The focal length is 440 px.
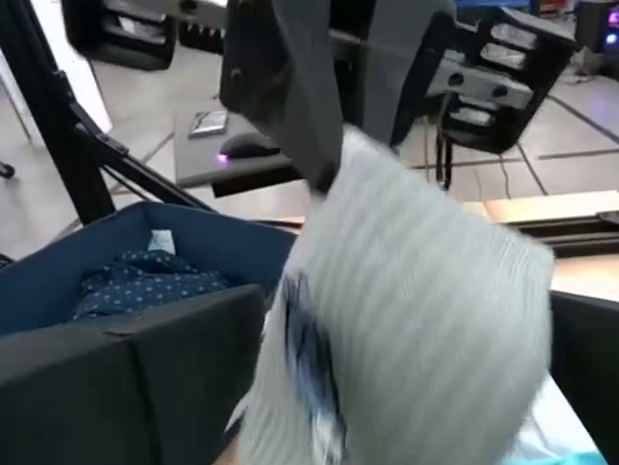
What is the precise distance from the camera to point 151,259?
50.9 cm

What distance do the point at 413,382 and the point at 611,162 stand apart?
10.915 feet

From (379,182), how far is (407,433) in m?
0.05

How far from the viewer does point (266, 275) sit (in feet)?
1.65

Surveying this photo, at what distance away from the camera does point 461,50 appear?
0.564 feet

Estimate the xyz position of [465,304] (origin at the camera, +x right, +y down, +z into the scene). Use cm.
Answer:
(3.1, 1.4, 8.4)

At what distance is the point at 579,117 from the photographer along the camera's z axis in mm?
3491

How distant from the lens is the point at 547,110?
372.5 centimetres

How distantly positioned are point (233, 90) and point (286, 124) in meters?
0.04

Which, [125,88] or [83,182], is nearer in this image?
[83,182]

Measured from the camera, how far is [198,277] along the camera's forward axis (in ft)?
1.58

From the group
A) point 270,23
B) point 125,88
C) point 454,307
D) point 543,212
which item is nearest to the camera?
point 454,307

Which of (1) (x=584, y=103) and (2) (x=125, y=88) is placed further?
(2) (x=125, y=88)

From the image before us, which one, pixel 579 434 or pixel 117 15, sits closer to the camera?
pixel 117 15

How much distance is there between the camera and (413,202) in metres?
0.09

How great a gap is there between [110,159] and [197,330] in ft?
1.76

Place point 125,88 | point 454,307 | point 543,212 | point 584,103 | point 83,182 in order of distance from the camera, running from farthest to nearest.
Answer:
point 125,88, point 584,103, point 543,212, point 83,182, point 454,307

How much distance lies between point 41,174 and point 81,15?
3.94 m

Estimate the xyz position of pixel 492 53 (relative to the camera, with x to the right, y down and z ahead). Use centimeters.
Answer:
(7.5, -7.3, 17.2)

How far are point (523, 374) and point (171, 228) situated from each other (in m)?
0.55

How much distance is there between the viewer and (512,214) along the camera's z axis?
67.2 cm

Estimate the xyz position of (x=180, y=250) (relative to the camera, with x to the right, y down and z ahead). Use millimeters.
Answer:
(-162, 22, 578)

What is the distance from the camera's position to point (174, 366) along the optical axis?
0.08 meters
